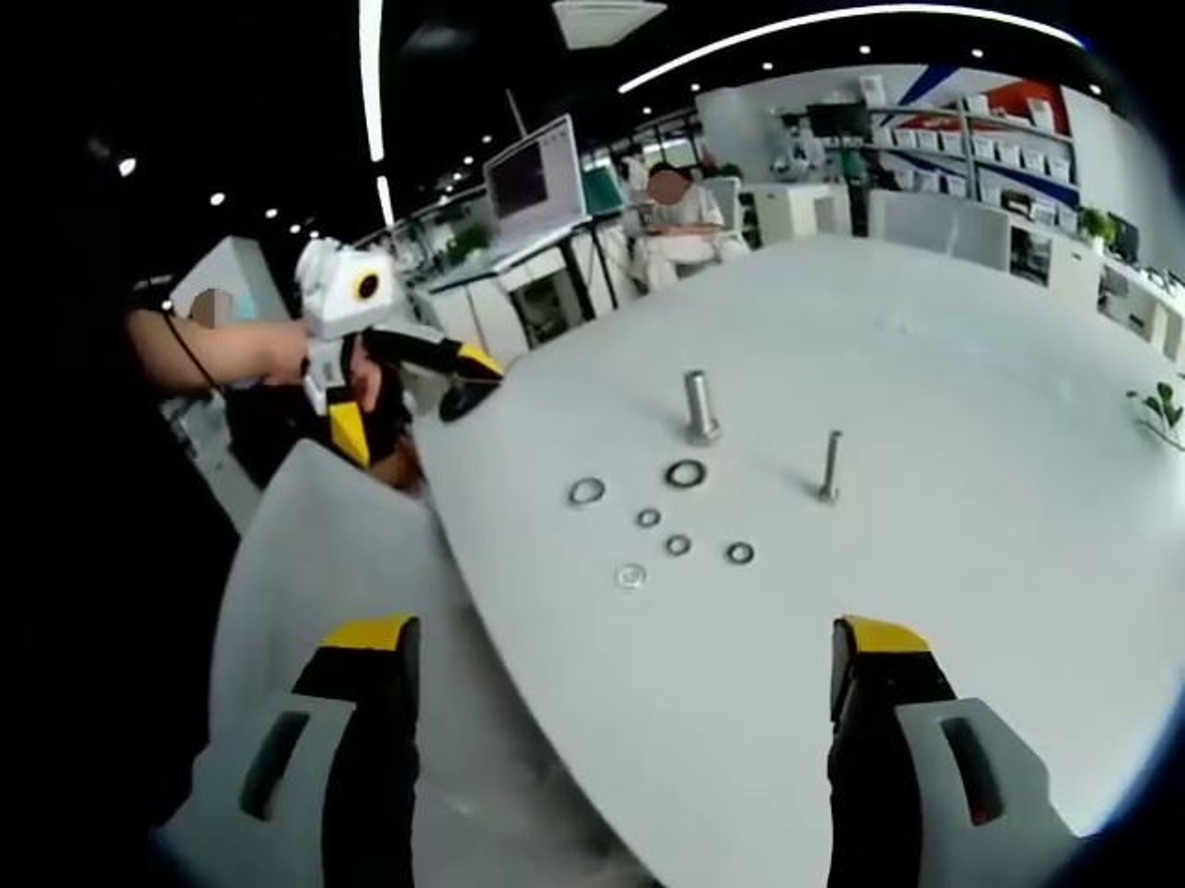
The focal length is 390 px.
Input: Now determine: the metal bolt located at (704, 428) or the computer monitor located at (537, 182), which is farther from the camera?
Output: the computer monitor
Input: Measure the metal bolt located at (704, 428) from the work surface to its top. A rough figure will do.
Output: about 0.07 m
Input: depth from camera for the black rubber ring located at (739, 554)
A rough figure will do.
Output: about 0.25 m
